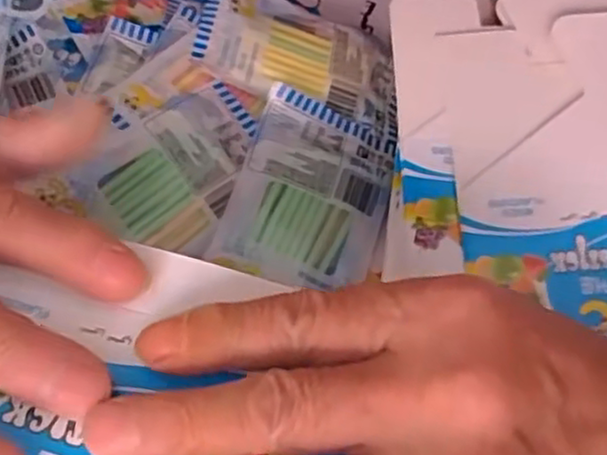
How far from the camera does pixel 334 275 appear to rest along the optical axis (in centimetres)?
29.3

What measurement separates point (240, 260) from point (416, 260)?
7.1 cm

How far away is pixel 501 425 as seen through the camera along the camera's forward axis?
0.163 meters

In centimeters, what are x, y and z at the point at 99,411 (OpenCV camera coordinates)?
(-5.4, 4.9, 18.5)

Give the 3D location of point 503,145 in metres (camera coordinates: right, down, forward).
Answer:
(0.074, -0.030, 0.263)

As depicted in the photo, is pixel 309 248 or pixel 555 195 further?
pixel 309 248

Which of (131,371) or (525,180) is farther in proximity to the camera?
(525,180)

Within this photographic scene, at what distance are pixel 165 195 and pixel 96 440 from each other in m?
0.120

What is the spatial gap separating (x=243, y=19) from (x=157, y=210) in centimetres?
10.0

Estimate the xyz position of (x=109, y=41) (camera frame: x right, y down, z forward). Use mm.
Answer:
(-87, -83, 314)

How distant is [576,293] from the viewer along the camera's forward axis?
9.81 inches

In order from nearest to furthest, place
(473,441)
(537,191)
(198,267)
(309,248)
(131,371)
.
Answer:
(473,441) → (131,371) → (198,267) → (537,191) → (309,248)

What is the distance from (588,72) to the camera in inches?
10.69

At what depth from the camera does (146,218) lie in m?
0.277

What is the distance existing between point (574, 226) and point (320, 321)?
4.57 inches

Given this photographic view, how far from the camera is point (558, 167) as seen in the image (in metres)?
0.260

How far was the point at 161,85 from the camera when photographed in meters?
0.299

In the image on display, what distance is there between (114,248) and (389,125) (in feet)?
0.535

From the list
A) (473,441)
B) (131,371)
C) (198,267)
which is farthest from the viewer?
(198,267)

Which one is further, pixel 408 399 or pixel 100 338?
pixel 100 338

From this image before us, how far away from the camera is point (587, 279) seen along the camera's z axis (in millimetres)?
250

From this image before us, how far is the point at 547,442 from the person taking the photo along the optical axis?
169 mm

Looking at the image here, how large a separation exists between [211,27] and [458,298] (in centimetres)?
19.1
